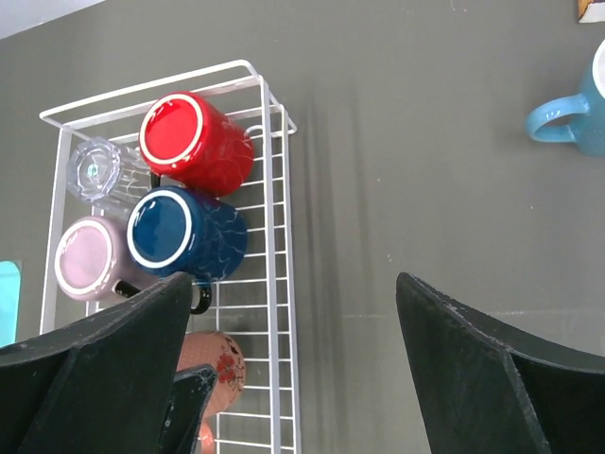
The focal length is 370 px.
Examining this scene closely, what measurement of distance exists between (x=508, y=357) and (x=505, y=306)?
1.029 feet

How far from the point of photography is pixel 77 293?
0.343 meters

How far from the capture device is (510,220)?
1.163ft

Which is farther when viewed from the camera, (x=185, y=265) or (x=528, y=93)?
(x=528, y=93)

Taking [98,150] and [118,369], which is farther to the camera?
[98,150]

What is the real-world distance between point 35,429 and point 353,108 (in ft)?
1.379

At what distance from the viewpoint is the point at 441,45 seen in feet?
1.340

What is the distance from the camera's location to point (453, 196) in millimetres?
376

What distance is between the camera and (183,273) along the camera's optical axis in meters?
0.143

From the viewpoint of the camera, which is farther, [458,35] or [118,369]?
[458,35]

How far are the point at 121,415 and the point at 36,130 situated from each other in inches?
27.13

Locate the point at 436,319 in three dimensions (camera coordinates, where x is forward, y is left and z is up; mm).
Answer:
(106, -39, -26)

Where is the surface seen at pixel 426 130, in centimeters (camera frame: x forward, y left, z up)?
(39.7, -13.4, 10.8)

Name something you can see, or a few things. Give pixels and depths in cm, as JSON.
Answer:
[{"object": "light blue mug", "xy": [581, 118], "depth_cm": 28.8}]

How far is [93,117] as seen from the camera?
414 mm

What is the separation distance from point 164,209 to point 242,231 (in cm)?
8.8

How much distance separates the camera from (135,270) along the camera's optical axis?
0.357m

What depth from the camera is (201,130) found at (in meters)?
0.332
